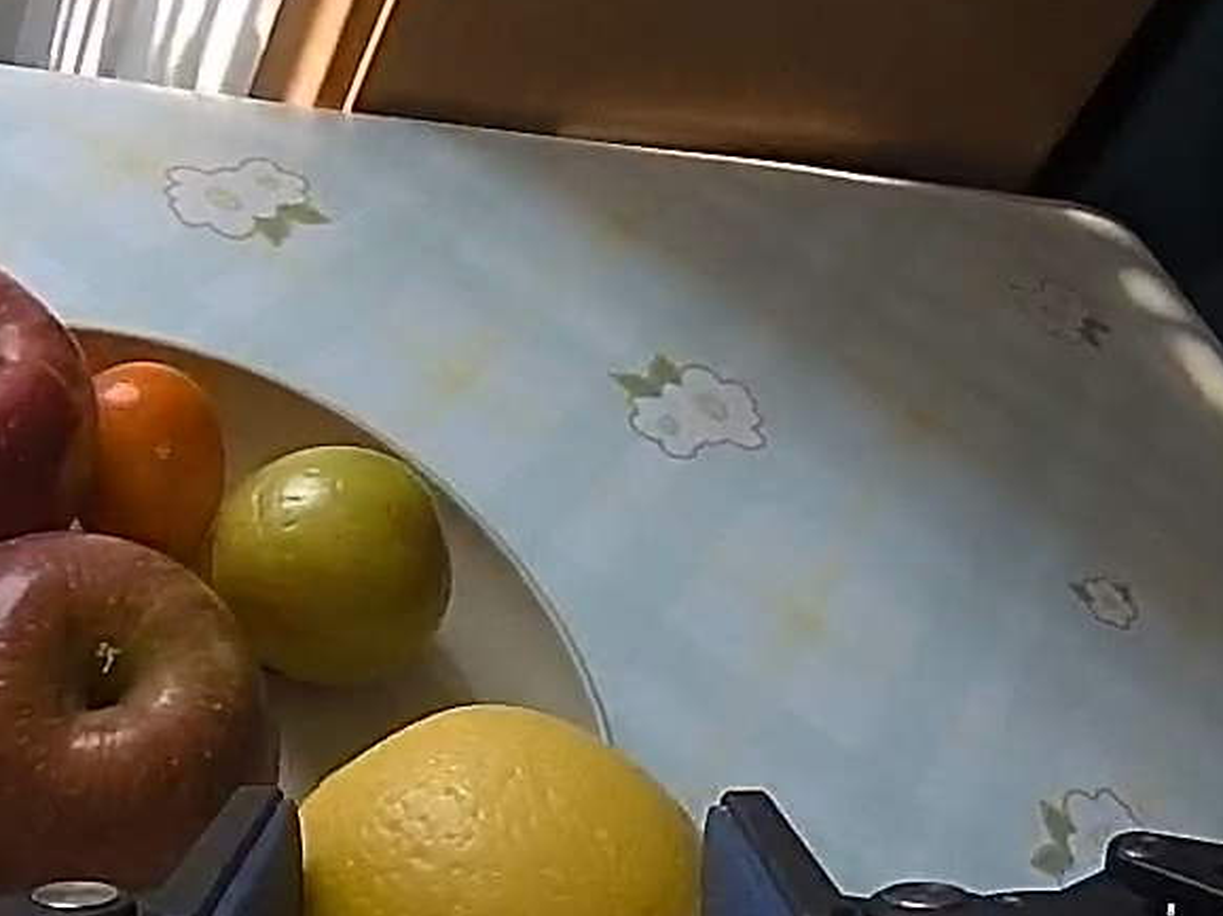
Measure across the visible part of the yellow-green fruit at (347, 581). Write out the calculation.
Actual size ≈ 4.8 cm
Opposite edges: (274, 459), (402, 671)
Size in the image = √((402 - 274)² + (671 - 459)²) = 248 px
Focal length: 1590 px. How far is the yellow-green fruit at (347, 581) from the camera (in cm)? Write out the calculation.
Distance = focal length · actual size / size in the image = 1590 · 4.8 / 248 = 30.8 cm
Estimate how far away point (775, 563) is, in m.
0.403
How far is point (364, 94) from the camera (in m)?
0.516
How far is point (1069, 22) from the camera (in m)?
0.576
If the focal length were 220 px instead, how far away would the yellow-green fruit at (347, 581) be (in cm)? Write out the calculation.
Distance = focal length · actual size / size in the image = 220 · 4.8 / 248 = 4.3 cm
